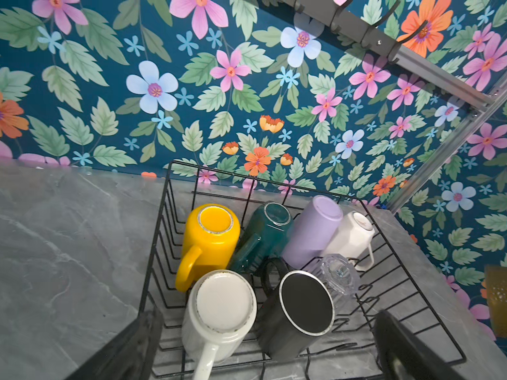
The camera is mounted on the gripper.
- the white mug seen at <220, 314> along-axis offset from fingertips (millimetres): 107
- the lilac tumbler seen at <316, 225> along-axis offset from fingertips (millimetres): 258
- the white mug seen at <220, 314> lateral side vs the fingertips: left
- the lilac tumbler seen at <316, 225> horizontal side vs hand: right
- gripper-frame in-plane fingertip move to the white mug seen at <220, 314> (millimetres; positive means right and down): (-52, 135)
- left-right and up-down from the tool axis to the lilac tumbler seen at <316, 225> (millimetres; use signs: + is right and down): (88, 122)
